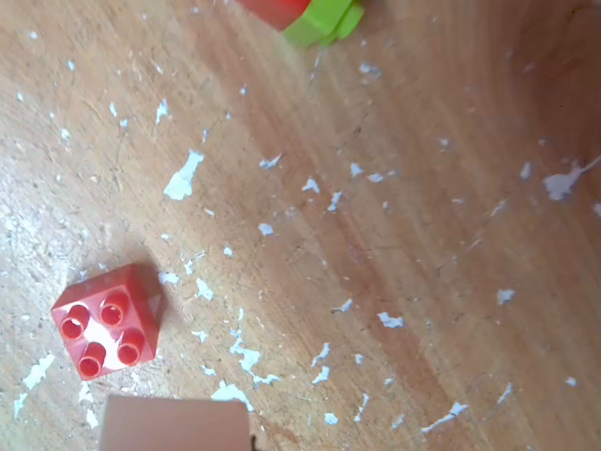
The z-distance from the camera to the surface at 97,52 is 13.7cm.
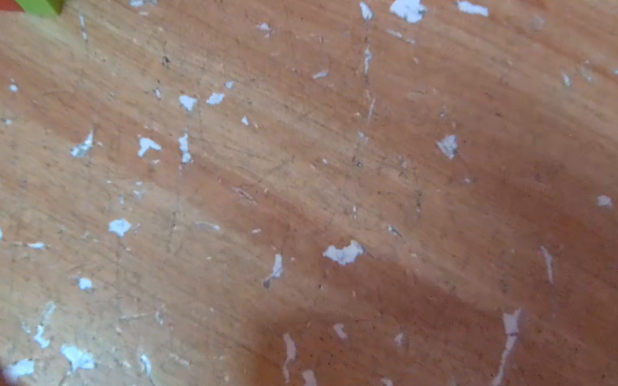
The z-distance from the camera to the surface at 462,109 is 10.9cm.
